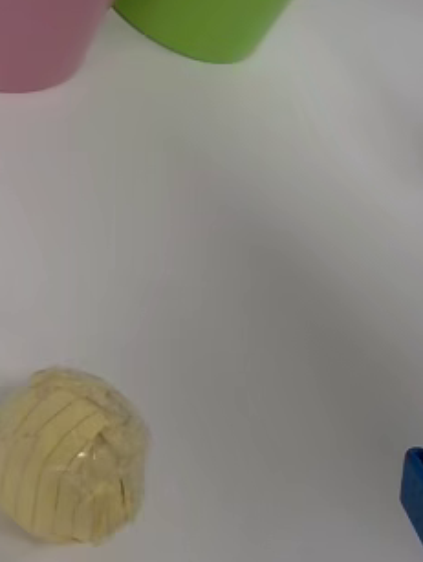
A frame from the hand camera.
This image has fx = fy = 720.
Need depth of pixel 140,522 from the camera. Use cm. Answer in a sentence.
Pixel 140,522 sits about 31.3 cm away.
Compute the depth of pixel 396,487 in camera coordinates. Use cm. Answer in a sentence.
Its depth is about 39.8 cm.
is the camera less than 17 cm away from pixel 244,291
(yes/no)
No.
